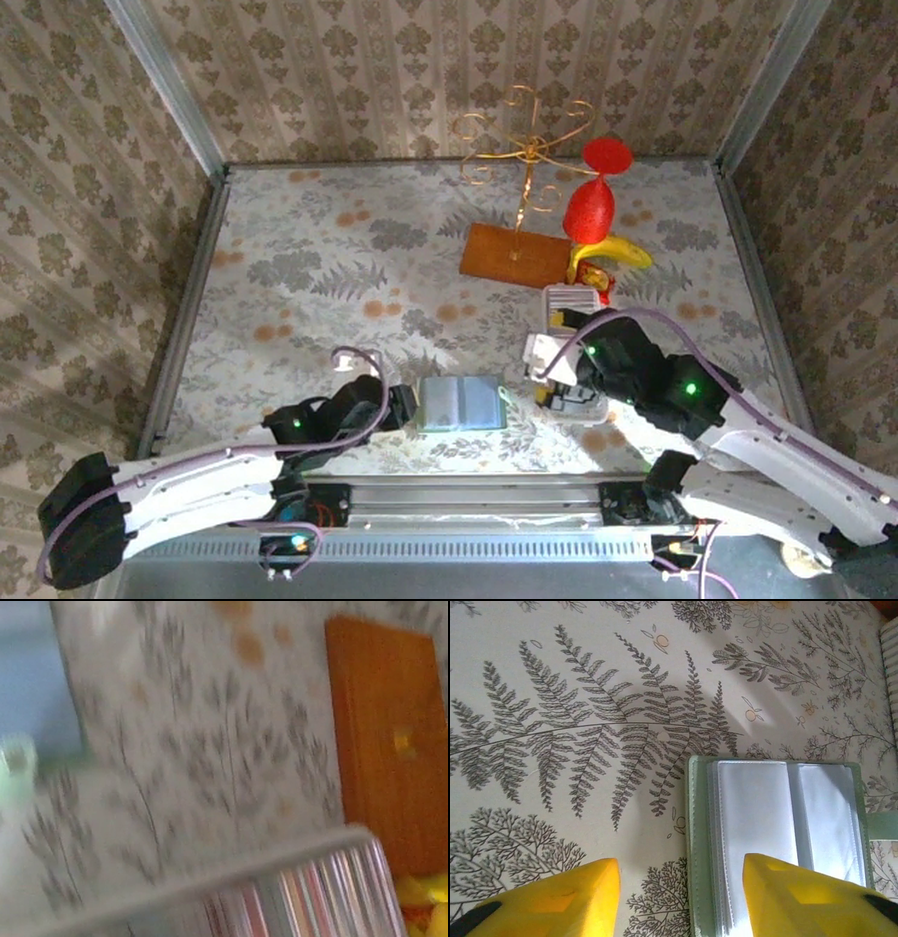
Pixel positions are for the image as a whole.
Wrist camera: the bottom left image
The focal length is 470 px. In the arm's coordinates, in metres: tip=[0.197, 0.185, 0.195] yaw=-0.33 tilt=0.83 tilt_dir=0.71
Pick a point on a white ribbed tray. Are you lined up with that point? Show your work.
White ribbed tray: pixel (290, 931)
Where the gripper would land if it went straight down: (33, 896)
Offset right in the image ≈ 0.124 m
Offset up in the image ≈ -0.021 m
Image right, in the arm's axes = (cos(yaw), sin(yaw)) = (cos(-0.33), sin(-0.33)) = (0.946, -0.324)
Image up, in the arm's axes = (-sin(yaw), cos(yaw)) = (0.324, 0.946)
Move = offset right · image right + offset up · image up = 0.124 · (0.946, -0.324) + (-0.021) · (0.324, 0.946) = (0.110, -0.060) m
Target = tip + move = (0.197, 0.185) + (0.110, -0.060) = (0.307, 0.125) m
Distance to move = √(0.110² + (-0.060)²) = 0.125 m
Lined up (within 0.02 m)? 0.125 ≥ 0.02, so no
